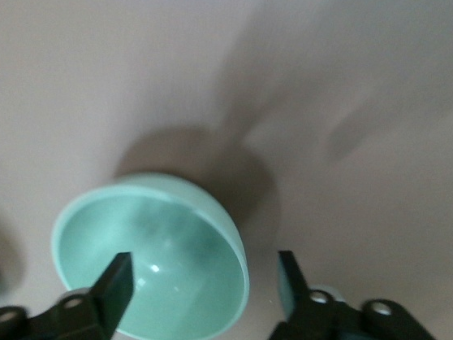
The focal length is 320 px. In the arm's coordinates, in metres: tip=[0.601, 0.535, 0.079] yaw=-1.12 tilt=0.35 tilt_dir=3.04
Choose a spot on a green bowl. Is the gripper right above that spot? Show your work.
Green bowl: at (180, 236)
Where the gripper would land: (216, 227)
Offset right in the picture ≈ -0.040 m
Offset up in the picture ≈ -0.047 m
Picture right, in the arm's axes = (cos(yaw), sin(yaw)) = (cos(-1.12), sin(-1.12)) = (0.436, -0.900)
Picture up, in the arm's axes = (-sin(yaw), cos(yaw)) = (0.900, 0.436)
Move = offset right × picture right + offset up × picture up = -0.040 × (0.436, -0.900) + (-0.047) × (0.900, 0.436) = (-0.060, 0.016) m
New position = tip + move = (0.601, 0.535) + (-0.060, 0.016) = (0.541, 0.551) m
Distance to move = √((-0.060)² + 0.016²) = 0.062 m
Lined up (within 0.02 m)? 0.062 ≥ 0.02, so no
